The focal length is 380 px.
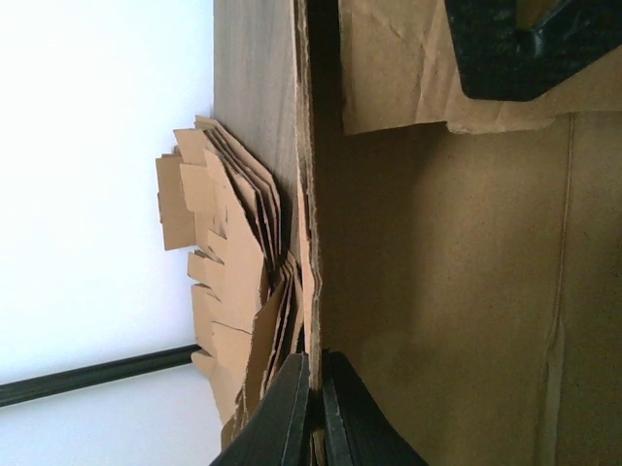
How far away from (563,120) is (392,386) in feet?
0.34

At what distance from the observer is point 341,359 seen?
0.08 metres

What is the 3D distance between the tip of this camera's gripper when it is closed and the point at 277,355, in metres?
0.24

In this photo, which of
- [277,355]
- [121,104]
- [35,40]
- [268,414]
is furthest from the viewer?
[121,104]

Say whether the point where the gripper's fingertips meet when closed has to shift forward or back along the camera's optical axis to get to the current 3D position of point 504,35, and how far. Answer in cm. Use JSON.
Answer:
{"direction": "back", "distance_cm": 3.2}

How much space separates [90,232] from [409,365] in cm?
65.7

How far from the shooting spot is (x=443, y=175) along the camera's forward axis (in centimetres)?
12.5

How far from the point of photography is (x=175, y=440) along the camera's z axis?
0.69 metres

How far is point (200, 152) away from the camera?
596mm

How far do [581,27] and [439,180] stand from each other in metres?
0.07

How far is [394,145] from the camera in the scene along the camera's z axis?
4.77 inches

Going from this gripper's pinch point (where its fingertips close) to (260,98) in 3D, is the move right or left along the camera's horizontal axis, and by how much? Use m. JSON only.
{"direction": "left", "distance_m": 0.058}

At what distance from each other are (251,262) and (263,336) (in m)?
0.13

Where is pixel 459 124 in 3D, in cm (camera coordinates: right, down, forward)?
(3.1, -2.4, 8.3)

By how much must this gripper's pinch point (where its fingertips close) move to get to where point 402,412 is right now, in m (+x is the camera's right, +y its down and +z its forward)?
(0.031, 0.028, 0.039)

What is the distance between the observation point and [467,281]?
0.13 m

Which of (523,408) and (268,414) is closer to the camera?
(268,414)

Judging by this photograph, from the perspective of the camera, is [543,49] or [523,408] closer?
[543,49]

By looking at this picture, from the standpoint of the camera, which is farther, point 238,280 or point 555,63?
point 238,280

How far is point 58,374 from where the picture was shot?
73.8cm

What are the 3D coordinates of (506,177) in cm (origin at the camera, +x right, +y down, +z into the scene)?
(6.4, -2.0, 12.6)

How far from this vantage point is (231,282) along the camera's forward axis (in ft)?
1.82

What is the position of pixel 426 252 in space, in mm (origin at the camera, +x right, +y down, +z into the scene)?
(38, 6, 129)

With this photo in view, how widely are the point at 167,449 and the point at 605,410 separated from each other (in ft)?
2.42

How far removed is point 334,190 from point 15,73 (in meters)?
0.59

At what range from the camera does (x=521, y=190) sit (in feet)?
0.41

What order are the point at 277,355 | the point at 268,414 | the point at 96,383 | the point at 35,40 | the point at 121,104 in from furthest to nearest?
1. the point at 96,383
2. the point at 121,104
3. the point at 35,40
4. the point at 277,355
5. the point at 268,414
